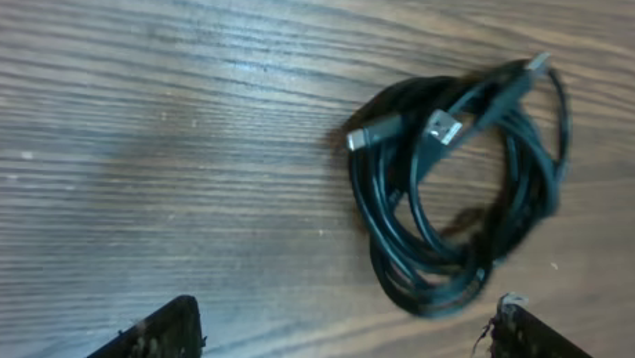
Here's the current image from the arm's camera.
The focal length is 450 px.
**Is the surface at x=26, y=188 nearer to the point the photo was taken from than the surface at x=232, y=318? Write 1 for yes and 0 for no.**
1

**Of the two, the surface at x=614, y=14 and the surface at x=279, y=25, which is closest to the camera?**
the surface at x=279, y=25

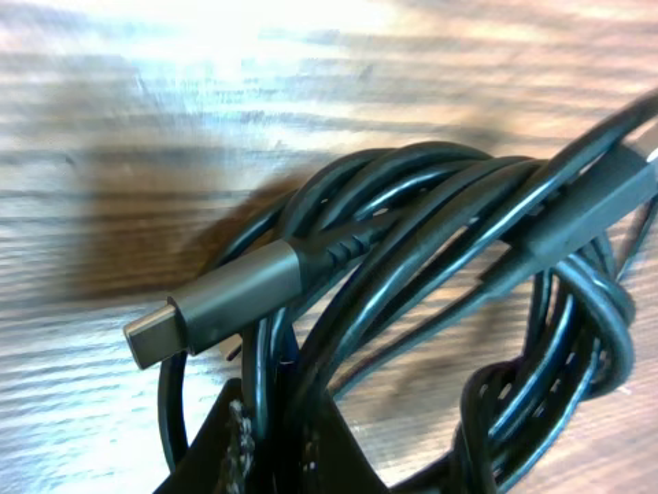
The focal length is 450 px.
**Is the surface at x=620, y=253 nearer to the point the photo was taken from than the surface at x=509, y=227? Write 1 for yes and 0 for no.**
0

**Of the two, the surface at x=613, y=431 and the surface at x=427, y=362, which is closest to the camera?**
the surface at x=427, y=362

